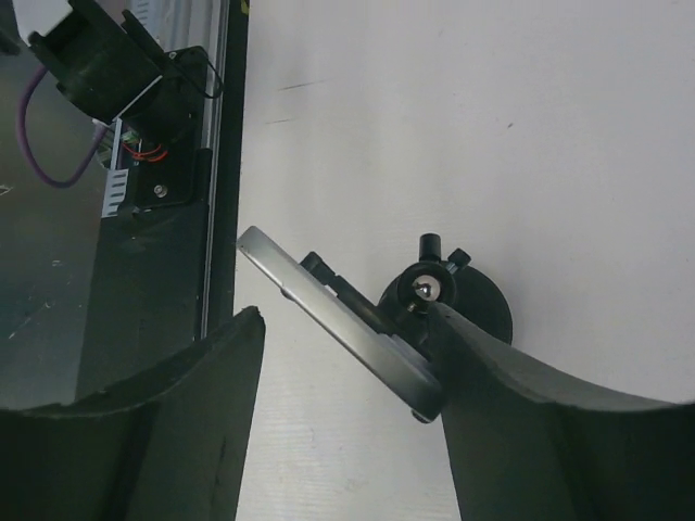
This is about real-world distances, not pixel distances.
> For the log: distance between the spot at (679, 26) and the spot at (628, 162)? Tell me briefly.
Just about 141 millimeters.
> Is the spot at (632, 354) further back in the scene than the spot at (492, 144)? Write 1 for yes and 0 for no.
0
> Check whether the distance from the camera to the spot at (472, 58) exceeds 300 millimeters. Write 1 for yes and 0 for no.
1
